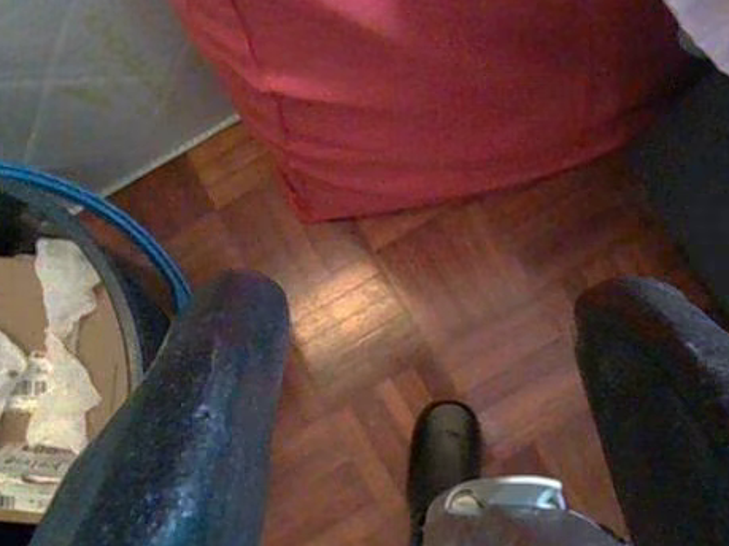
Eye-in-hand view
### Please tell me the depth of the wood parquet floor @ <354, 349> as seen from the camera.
~663 millimetres.

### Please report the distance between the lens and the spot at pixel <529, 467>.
~632 millimetres.

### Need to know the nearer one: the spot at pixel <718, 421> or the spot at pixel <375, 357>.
The spot at pixel <718, 421>.

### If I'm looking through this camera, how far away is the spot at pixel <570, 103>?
~507 millimetres.

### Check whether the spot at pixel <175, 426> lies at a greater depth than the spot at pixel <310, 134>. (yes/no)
No.

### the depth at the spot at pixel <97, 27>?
~463 millimetres.

